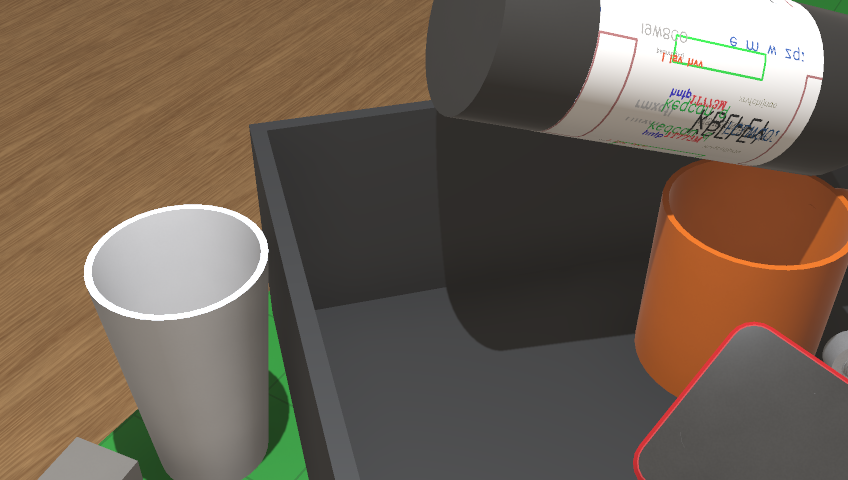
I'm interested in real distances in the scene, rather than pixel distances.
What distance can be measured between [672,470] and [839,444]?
0.055 meters

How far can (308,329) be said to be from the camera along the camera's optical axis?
1.143 ft

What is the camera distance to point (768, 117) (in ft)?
1.336

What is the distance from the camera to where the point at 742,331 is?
1.142ft

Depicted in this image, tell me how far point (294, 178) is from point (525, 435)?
0.166 m

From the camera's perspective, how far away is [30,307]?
185.4 cm

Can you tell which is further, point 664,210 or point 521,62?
point 664,210

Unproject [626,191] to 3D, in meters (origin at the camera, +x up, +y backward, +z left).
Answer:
(0.027, -0.535, -0.111)

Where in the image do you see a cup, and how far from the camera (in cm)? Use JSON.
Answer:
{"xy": [195, 353], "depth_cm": 37.5}

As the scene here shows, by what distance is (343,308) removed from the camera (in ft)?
1.736

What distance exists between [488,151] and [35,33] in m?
2.567

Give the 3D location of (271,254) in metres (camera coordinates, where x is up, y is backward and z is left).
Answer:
(-0.007, -0.445, 0.070)

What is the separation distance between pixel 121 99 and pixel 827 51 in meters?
2.267

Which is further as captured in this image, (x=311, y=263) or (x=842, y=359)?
(x=311, y=263)

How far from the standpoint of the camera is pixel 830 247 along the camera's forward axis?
46.6cm

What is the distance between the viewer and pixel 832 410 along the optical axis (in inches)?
13.01

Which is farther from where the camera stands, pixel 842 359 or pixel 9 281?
pixel 9 281

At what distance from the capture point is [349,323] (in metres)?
0.520
